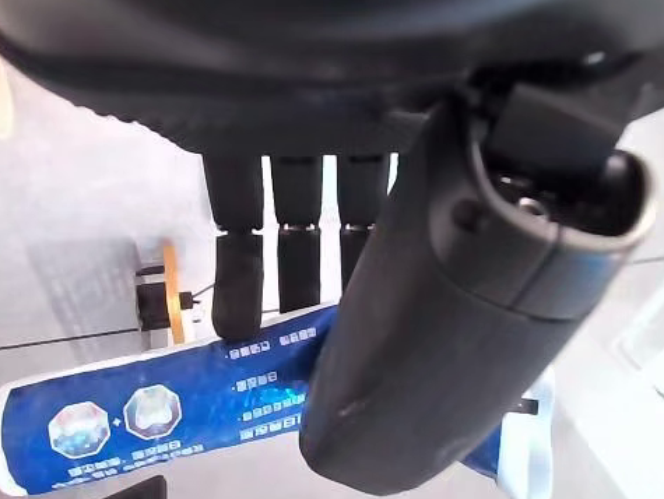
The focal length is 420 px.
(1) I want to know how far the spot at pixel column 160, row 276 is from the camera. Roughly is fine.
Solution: Around 23 in
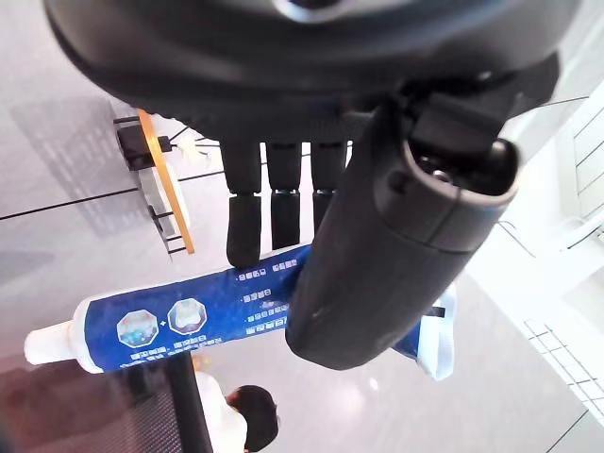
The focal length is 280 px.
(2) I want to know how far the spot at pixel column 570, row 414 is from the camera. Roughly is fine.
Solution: Around 48 in
